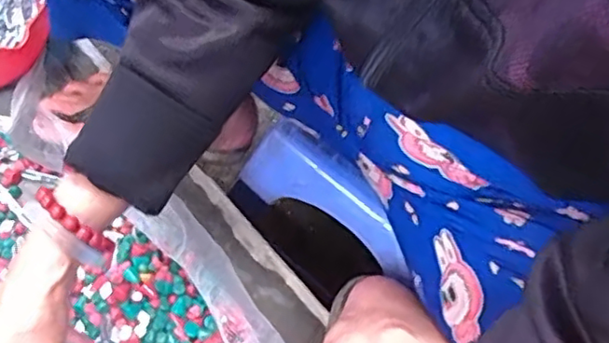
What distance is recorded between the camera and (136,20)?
0.357 metres

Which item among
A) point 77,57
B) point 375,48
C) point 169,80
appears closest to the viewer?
point 375,48

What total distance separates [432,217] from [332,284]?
285 millimetres

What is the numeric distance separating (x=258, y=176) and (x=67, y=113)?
0.651ft

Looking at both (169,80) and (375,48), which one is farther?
(169,80)

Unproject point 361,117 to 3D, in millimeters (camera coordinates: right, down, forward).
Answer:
(36, -37, 444)

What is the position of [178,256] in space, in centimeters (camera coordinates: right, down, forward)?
(-11.2, 7.5, 52.6)

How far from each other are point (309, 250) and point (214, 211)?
0.178 meters

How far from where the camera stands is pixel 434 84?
0.946 ft

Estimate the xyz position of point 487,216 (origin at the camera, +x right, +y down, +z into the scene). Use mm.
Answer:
(108, 28, 412)

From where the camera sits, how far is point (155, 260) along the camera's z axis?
0.544 metres

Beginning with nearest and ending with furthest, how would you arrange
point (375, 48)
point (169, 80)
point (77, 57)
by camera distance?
point (375, 48), point (169, 80), point (77, 57)

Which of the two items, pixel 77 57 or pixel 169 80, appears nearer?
pixel 169 80

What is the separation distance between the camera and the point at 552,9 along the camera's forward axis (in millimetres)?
215

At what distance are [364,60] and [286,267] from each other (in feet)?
1.034

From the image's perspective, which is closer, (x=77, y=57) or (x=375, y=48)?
(x=375, y=48)

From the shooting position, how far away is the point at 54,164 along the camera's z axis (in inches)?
20.85

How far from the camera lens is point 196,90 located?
1.141 feet

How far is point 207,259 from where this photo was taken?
533 millimetres

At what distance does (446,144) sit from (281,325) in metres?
0.260

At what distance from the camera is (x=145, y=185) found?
1.148ft

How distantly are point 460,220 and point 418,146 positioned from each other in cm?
5.6

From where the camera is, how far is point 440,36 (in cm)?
27.7
